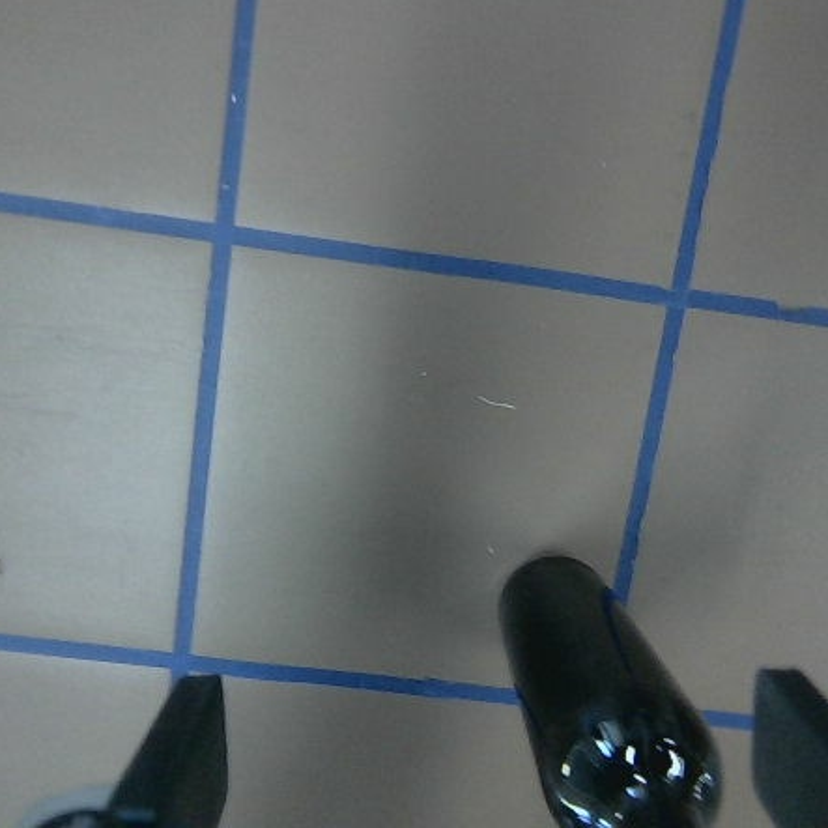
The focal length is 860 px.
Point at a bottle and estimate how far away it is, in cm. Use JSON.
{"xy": [625, 752], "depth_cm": 32.5}
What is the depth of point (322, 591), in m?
0.483
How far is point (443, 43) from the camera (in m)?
0.433
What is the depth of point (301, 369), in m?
0.459
